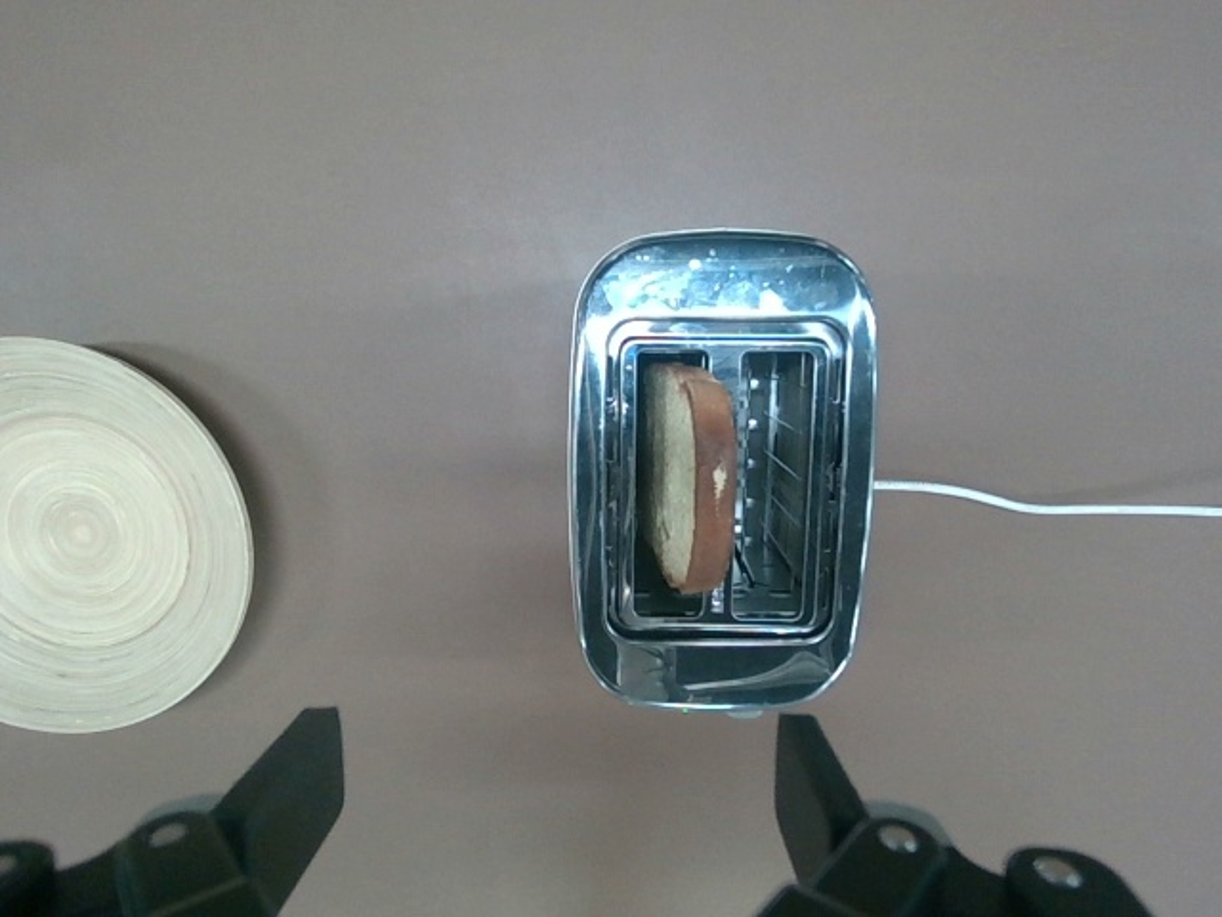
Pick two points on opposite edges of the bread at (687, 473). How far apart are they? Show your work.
Physical size ~ 10.4 cm
Opposite edges: (684, 591), (691, 367)
Size in pixels = sqrt((691 - 684)**2 + (591 - 367)**2) = 224 px
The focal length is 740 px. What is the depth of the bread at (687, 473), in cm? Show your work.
Distance from the camera = focal length * physical size / size in pixels = 740 * 10.4 / 224 = 34.4 cm
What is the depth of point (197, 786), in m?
0.62
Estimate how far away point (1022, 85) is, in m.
0.51
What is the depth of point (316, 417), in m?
0.56
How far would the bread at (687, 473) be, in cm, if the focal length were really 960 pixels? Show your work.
Distance from the camera = focal length * physical size / size in pixels = 960 * 10.4 / 224 = 44.6 cm
